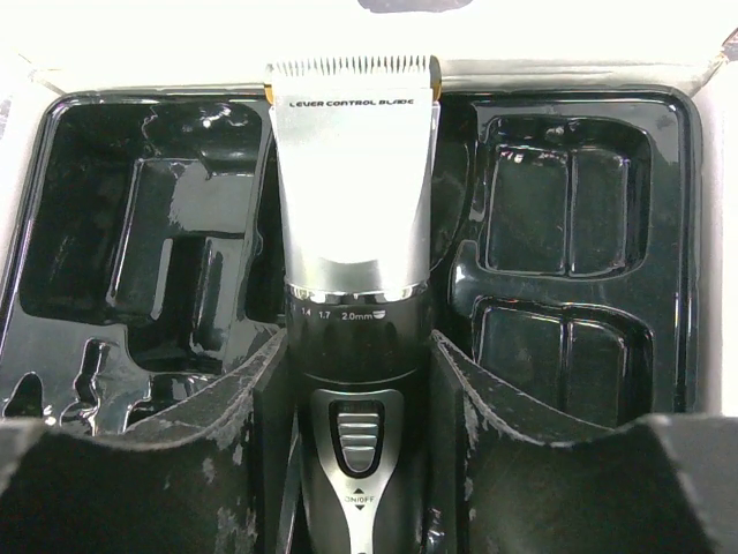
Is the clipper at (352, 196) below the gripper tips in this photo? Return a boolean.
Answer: false
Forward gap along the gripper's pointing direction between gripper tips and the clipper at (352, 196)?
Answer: roughly 5 mm
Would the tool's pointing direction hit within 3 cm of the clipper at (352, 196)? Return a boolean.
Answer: false
